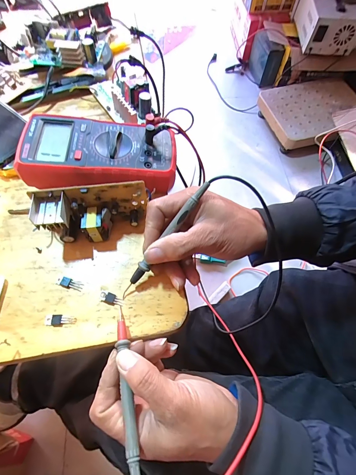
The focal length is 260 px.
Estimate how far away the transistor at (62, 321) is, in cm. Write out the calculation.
Endpoints: (44, 321), (76, 319)
True span ~ 3.2 cm
Span in pixels = sqrt((76 - 44)**2 + (321 - 319)**2) = 32 px
Depth = focal length * true span / span in pixels = 260 * 3.2 / 32 = 26.0 cm
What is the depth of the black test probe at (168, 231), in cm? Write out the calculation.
Endpoints: (208, 183), (128, 287)
True span ~ 13.4 cm
Span in pixels = sqrt((208 - 128)**2 + (287 - 183)**2) = 131 px
Depth = focal length * true span / span in pixels = 260 * 13.4 / 131 = 26.6 cm
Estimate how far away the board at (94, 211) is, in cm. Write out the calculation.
Endpoints: (28, 219), (145, 208)
True span ~ 12.7 cm
Span in pixels = sqrt((145 - 28)**2 + (219 - 208)**2) = 118 px
Depth = focal length * true span / span in pixels = 260 * 12.7 / 118 = 28.0 cm
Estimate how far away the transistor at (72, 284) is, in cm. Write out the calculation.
Endpoints: (58, 279), (82, 288)
True span ~ 2.8 cm
Span in pixels = sqrt((82 - 58)**2 + (288 - 279)**2) = 26 px
Depth = focal length * true span / span in pixels = 260 * 2.8 / 26 = 28.0 cm
